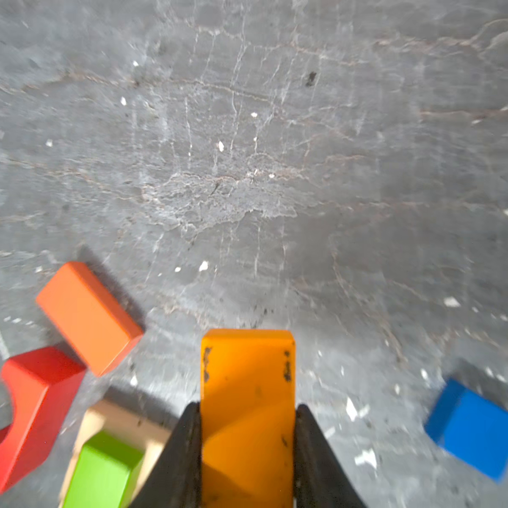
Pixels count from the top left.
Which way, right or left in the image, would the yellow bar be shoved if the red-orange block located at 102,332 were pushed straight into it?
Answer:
right
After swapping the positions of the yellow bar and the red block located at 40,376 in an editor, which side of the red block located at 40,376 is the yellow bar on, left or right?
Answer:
left
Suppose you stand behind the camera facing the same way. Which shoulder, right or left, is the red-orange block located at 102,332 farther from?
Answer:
right
